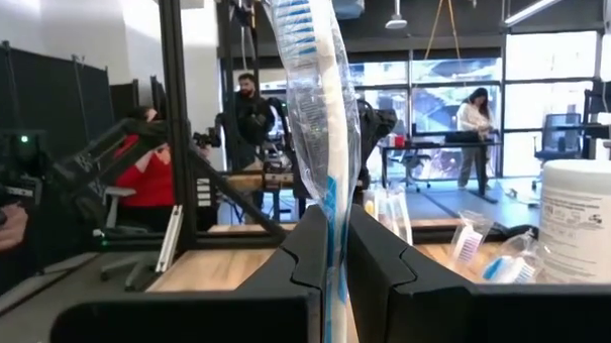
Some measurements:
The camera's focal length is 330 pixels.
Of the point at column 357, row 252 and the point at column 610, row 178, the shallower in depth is the point at column 357, row 252.
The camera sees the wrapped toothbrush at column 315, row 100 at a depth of 0.3 ft.
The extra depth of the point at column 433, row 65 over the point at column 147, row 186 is 7.7 ft.
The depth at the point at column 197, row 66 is 12.4 ft.
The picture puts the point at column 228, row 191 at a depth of 2.4 ft.
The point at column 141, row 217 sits 7.1 ft from the camera.
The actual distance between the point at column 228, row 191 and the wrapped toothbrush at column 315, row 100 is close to 2.2 ft.
